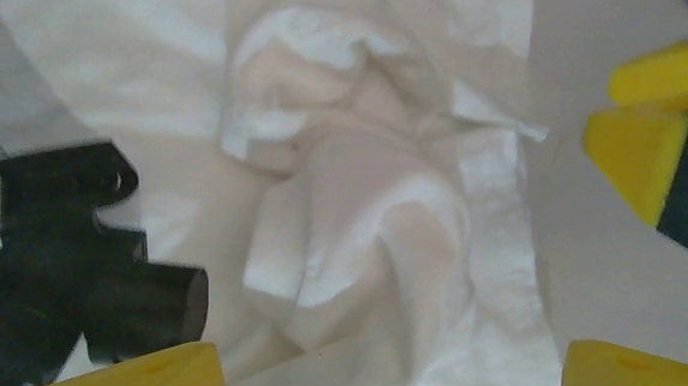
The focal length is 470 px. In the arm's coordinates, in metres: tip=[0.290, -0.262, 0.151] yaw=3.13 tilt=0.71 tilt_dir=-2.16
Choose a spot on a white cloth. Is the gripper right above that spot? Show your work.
White cloth: at (401, 52)
Going straight down, the gripper lands at: (281, 310)
Offset right in the picture ~ 0.048 m
Offset up in the picture ~ 0.109 m
Picture right, in the arm's axes = (cos(yaw), sin(yaw)) = (cos(3.13), sin(3.13)) = (-1.000, 0.012)
Picture up, in the arm's axes = (-sin(yaw), cos(yaw)) = (-0.012, -1.000)
Move = offset right * picture right + offset up * picture up = 0.048 * (-1.000, 0.012) + 0.109 * (-0.012, -1.000) = (-0.049, -0.108) m
Target = tip + move = (0.290, -0.262) + (-0.049, -0.108) = (0.241, -0.370) m
Distance to move = sqrt((-0.049)**2 + (-0.108)**2) = 0.119 m
Lined up (within 0.02 m)? 0.119 >= 0.02, so no
